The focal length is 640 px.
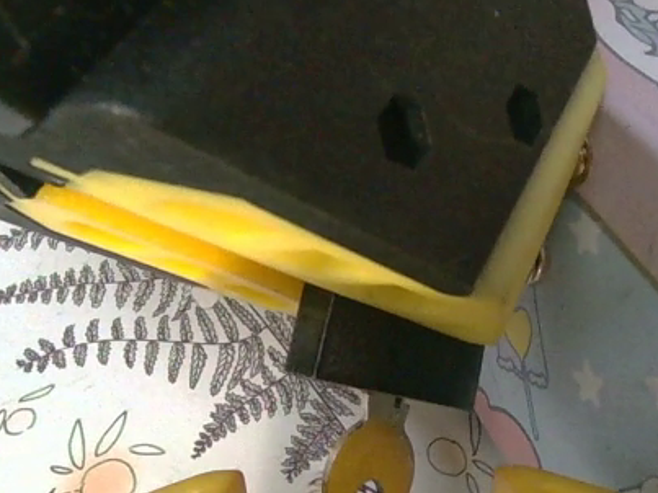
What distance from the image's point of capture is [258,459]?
128 millimetres

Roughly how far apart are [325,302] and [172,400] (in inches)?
2.79

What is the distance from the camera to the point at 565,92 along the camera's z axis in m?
0.07

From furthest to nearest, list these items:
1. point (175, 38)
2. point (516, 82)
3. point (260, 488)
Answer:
1. point (260, 488)
2. point (516, 82)
3. point (175, 38)

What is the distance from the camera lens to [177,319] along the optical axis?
0.15 metres

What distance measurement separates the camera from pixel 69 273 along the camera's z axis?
16.0cm

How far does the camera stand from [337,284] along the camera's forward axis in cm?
6.9

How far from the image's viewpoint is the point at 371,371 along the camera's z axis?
81 millimetres

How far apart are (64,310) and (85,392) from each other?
2.4 cm

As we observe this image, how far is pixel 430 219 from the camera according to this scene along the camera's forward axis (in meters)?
0.05

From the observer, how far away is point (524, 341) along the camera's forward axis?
0.356 ft

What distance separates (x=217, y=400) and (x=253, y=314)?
0.02 meters

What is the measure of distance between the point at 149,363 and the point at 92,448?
0.02m

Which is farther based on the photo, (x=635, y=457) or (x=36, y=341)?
(x=36, y=341)

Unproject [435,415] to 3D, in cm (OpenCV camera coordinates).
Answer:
(2.3, 3.6, 13.6)

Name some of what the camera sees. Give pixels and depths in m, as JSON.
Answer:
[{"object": "key", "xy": [374, 457], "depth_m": 0.093}, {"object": "padlock", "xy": [382, 353], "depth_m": 0.081}]

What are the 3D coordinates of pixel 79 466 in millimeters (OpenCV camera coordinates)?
(-49, 43, 126)

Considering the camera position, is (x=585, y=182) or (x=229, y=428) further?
(x=229, y=428)
